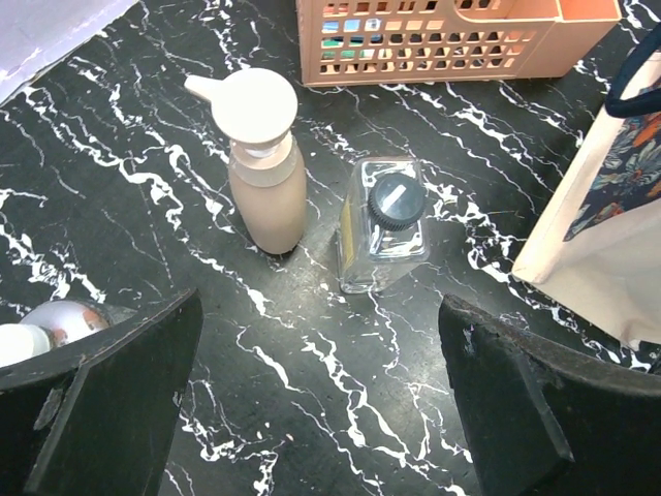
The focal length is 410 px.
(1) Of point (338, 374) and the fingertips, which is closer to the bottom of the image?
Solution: Point (338, 374) is nearer the bottom of the image than the fingertips.
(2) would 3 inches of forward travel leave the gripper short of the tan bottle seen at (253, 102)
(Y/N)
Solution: Y.
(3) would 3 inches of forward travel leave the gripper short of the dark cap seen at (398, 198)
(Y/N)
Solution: Y.
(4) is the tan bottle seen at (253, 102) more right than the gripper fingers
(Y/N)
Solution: N.
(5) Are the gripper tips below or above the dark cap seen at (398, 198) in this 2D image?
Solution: In the 2D image, the gripper tips are below the dark cap seen at (398, 198).
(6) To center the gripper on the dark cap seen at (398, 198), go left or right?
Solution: Right, I think.
